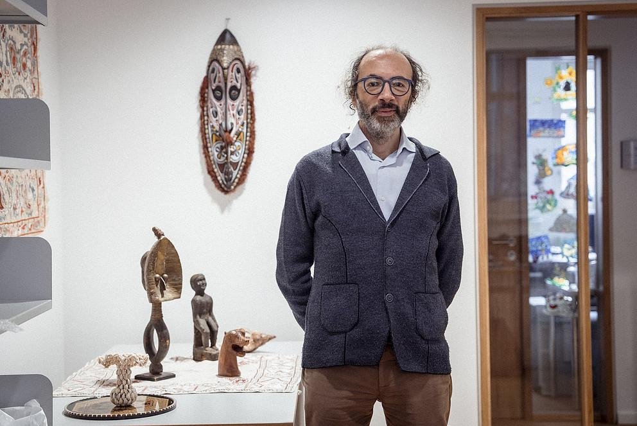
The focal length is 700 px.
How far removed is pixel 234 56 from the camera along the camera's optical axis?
3141 millimetres

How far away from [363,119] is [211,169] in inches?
52.2

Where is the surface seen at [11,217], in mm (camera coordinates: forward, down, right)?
(2582, 17, -1140)

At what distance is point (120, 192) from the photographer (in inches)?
125

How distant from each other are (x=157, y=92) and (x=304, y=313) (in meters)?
1.58

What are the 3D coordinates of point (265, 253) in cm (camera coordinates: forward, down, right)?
(321, 19, -24)

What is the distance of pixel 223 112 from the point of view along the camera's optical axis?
3168mm

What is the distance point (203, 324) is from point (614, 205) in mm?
1967

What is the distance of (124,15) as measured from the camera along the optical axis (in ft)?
10.4

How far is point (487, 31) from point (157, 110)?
1565mm

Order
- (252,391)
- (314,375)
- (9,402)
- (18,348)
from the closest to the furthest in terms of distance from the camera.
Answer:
(9,402)
(314,375)
(252,391)
(18,348)

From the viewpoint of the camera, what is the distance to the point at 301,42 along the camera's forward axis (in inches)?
125

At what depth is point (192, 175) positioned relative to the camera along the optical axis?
319 centimetres

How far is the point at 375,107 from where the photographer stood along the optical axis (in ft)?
6.43

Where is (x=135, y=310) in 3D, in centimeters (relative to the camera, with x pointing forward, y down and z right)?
(320, 45, -84)

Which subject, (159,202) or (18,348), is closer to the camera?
(18,348)

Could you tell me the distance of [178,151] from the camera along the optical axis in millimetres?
3191

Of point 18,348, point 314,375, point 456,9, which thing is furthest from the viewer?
point 456,9

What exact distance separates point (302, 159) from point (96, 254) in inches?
60.9

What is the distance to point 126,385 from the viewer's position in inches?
80.4

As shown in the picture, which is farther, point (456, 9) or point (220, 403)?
point (456, 9)

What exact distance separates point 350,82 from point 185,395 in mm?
1114

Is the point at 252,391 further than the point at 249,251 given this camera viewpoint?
No
